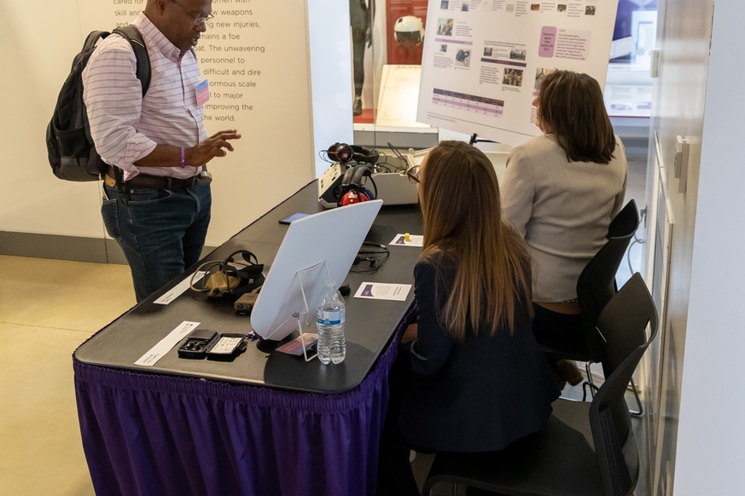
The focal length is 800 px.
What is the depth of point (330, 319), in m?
2.066
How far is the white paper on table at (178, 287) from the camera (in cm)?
256.1
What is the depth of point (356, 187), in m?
3.414
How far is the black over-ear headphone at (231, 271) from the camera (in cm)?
249.8
